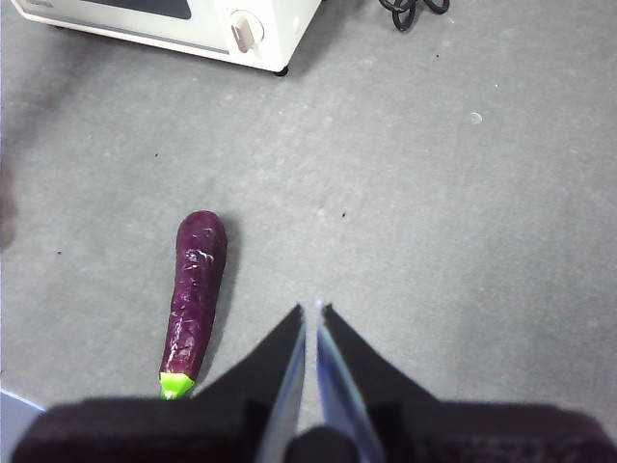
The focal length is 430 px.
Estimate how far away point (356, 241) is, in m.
0.403
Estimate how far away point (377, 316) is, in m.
0.369
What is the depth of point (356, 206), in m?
0.420
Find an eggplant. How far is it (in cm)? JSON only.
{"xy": [202, 238], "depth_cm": 37.0}
